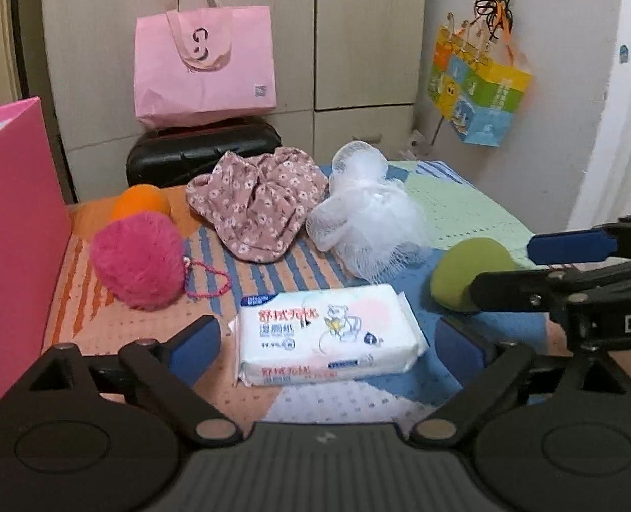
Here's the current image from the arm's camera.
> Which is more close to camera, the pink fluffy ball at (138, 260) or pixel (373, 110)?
the pink fluffy ball at (138, 260)
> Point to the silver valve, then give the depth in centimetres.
This photo doesn't show any silver valve.
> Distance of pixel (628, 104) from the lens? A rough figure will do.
~48 cm
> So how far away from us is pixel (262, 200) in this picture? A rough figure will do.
~24 cm
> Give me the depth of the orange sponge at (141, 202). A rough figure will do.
~23 cm
